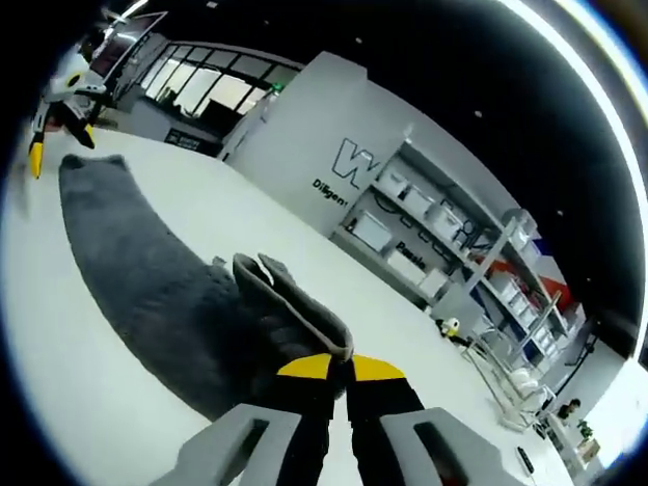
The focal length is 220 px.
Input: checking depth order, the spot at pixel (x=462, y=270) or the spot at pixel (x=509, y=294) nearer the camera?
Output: spot at pixel (x=509, y=294)
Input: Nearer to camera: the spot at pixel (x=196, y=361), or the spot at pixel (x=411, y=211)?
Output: spot at pixel (x=196, y=361)
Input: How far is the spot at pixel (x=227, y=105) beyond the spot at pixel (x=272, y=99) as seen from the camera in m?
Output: 0.79
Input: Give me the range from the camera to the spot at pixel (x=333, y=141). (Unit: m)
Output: 2.52
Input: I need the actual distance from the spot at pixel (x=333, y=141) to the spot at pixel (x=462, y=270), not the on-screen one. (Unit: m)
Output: 2.31
